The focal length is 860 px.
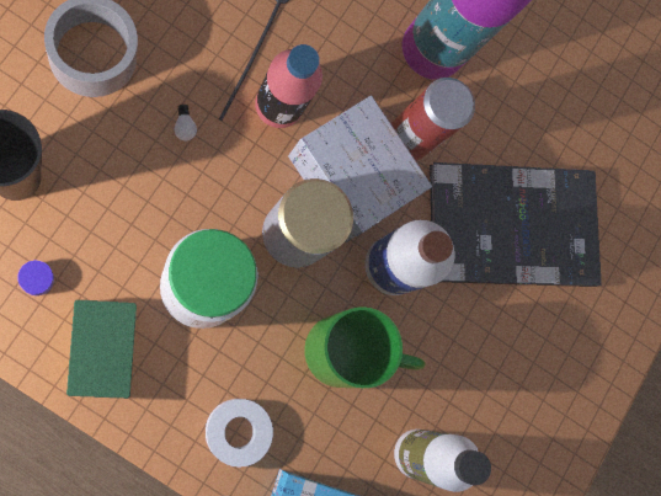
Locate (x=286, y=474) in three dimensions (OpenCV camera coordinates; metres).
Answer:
(-0.044, 0.224, 0.855)

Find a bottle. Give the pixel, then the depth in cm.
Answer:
(441, 459), 80.9 cm

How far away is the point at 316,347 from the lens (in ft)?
2.82

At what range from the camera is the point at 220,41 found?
3.118 ft

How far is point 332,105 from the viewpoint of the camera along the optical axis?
969 millimetres

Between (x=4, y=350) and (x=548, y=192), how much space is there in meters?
0.61

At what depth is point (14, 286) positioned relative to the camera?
2.822 feet

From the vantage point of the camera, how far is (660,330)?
1.02 meters

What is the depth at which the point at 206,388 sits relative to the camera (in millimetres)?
889

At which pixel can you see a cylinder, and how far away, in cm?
[36,278], 84.7 cm

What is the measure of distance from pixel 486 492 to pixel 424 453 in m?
0.14

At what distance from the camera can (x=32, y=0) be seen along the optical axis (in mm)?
909

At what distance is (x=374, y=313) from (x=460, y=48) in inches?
11.57

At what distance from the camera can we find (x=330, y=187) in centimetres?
83.8

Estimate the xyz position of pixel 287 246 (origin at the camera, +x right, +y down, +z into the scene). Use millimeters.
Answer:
(-42, -1, 844)

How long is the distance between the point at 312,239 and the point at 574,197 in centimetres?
34.8
